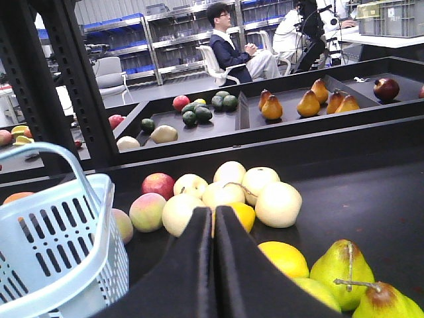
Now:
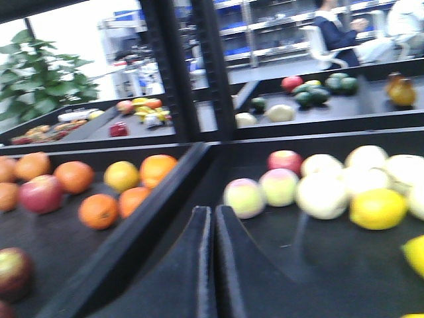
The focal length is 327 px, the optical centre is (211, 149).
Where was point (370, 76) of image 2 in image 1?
[248, 93]
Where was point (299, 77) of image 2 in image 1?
[186, 96]
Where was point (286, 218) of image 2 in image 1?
[154, 242]
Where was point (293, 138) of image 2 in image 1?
[168, 160]
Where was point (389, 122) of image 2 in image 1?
[254, 137]
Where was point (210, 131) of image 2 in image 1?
[87, 159]
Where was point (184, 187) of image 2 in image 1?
hidden
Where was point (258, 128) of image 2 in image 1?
[136, 152]
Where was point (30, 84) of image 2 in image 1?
out of view
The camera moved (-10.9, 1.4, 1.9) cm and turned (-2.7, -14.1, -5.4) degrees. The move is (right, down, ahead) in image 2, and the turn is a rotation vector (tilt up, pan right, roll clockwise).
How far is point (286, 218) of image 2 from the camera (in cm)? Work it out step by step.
In image 1: (154, 242)
Lens distortion: small
With the camera's turn undone = (154, 242) rotated by (2.7, 14.1, 5.4) degrees = (228, 222)
Disparity in x = 228 - 286 = -58 px
Pixels from centre = 228 - 211 = 17 px
Depth = (focal length * move right - pixels from centre * move ahead) / disparity = (327 * (-10.9) - 17 * 1.9) / (-58) = (-3564.3 - 32.3) / (-58) = -3596.6 / (-58) = 62.0 cm
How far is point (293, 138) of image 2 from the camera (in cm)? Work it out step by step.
In image 1: (168, 160)
Lens distortion: small
With the camera's turn undone = (168, 160) rotated by (2.7, 14.1, 5.4) degrees = (249, 144)
Disparity in x = 249 - 293 = -44 px
Pixels from centre = 249 - 211 = 38 px
Depth = (focal length * move right - pixels from centre * move ahead) / disparity = (327 * (-10.9) - 38 * 1.9) / (-44) = (-3564.3 - 72.2) / (-44) = -3636.5 / (-44) = 82.6 cm
